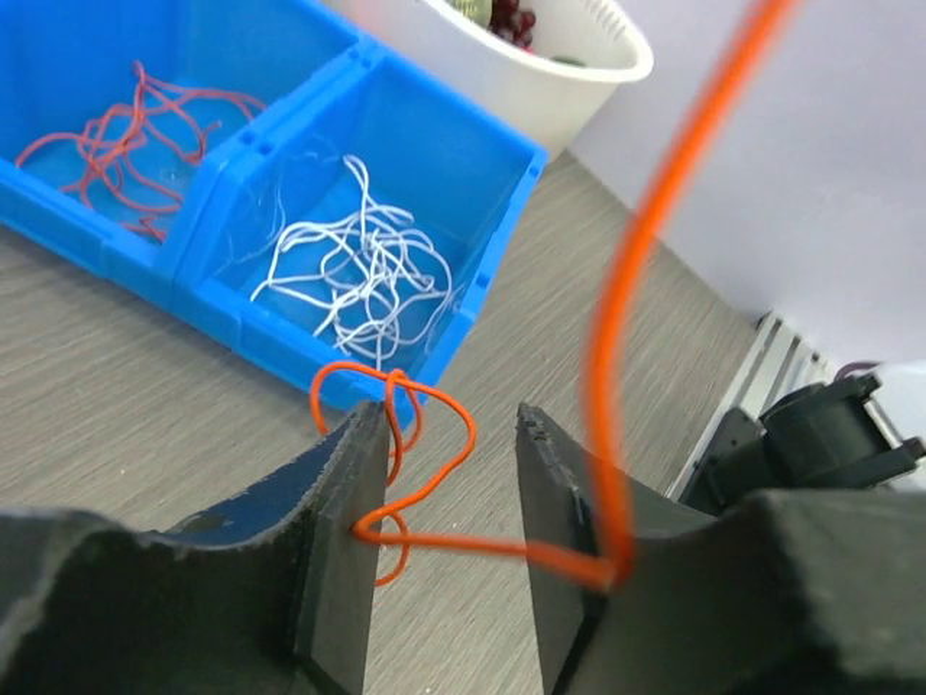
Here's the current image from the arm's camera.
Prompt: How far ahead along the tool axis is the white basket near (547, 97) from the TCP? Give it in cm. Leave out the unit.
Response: 39.6

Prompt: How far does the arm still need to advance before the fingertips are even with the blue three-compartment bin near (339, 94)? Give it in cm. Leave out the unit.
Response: 27.8

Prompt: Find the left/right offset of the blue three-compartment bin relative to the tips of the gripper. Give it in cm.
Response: left by 7.5

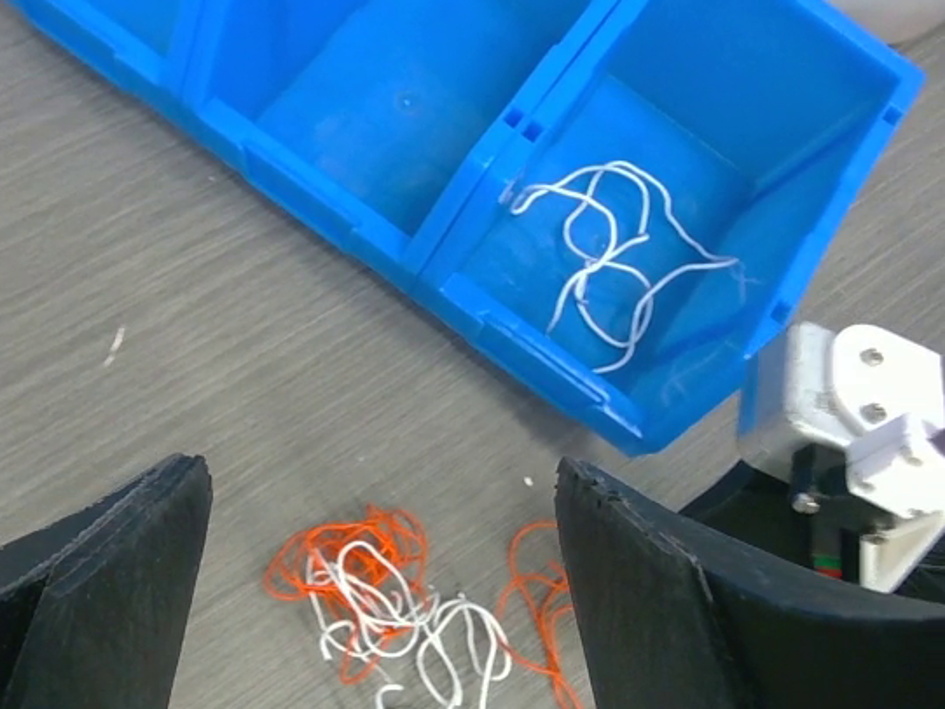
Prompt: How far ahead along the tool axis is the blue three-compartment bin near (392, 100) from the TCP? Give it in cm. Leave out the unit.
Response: 32.6

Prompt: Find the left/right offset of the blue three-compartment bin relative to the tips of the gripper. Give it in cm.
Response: right by 0.3

